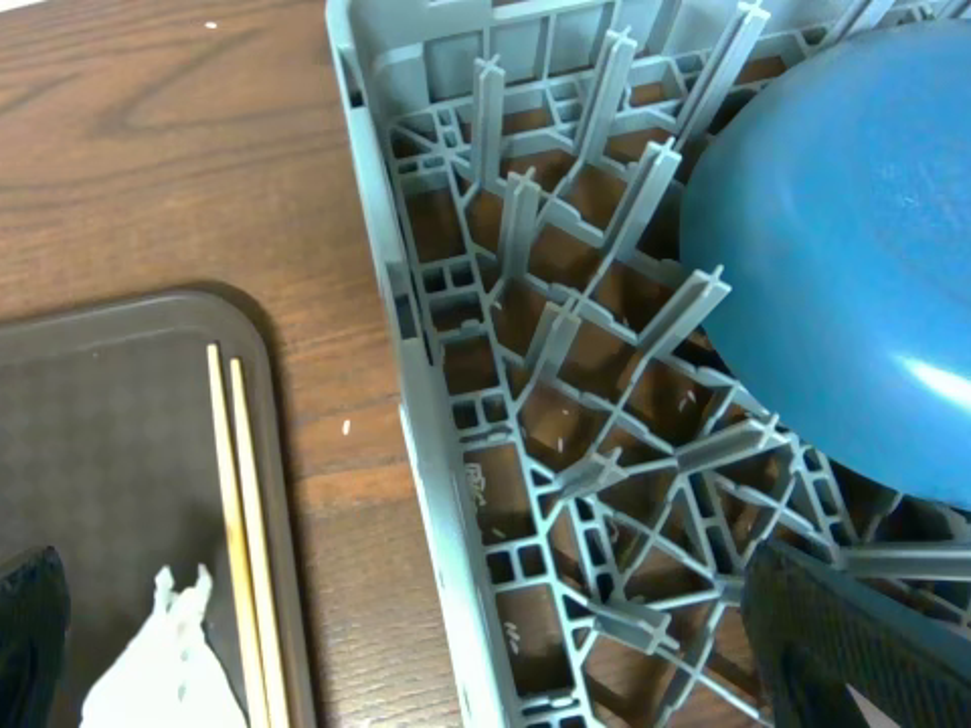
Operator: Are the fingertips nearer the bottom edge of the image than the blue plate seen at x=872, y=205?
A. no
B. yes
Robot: B
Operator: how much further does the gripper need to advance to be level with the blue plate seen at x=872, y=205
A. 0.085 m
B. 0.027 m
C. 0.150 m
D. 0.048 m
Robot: C
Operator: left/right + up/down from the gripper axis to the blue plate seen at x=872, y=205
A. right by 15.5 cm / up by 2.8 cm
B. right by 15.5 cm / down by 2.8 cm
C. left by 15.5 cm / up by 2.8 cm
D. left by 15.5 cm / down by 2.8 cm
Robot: A
